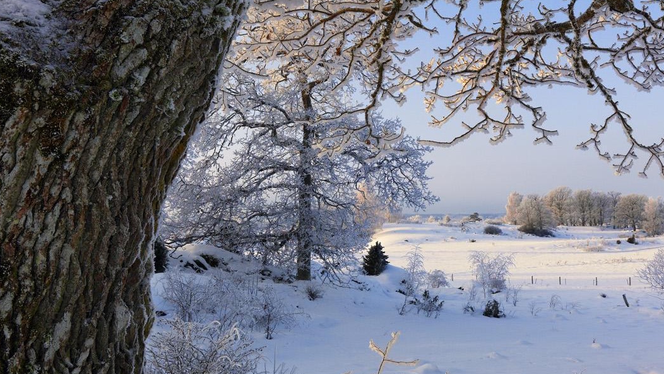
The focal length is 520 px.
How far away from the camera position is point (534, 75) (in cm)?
456

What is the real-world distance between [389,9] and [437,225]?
52143 millimetres

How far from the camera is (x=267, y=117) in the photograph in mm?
13700

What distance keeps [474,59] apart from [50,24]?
158 inches

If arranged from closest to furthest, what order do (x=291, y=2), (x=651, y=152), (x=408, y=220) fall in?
(x=291, y=2)
(x=651, y=152)
(x=408, y=220)

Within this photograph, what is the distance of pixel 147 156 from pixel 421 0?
284 cm

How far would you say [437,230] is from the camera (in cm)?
4696

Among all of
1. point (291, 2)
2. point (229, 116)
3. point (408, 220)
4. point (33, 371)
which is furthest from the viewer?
point (408, 220)

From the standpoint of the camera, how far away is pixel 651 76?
4258 mm

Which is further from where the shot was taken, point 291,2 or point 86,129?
point 291,2

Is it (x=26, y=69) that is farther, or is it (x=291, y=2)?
(x=291, y=2)

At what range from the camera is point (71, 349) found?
137cm

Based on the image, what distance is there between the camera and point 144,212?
4.98 ft

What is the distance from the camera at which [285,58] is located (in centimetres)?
459

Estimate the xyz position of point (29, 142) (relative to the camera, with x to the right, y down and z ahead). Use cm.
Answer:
(-78, -11, 131)

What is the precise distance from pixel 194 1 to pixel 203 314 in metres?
9.34

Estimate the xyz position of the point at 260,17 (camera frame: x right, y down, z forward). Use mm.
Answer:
(-552, -1293, 4024)

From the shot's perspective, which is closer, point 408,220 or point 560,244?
point 560,244

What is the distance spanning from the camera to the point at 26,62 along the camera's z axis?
1.31 meters

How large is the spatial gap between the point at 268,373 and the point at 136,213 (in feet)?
21.2

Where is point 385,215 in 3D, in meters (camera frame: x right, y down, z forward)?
(1.66, 0.93, 16.82)

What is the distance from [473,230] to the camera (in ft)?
153

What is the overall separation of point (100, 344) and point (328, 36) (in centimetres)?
335
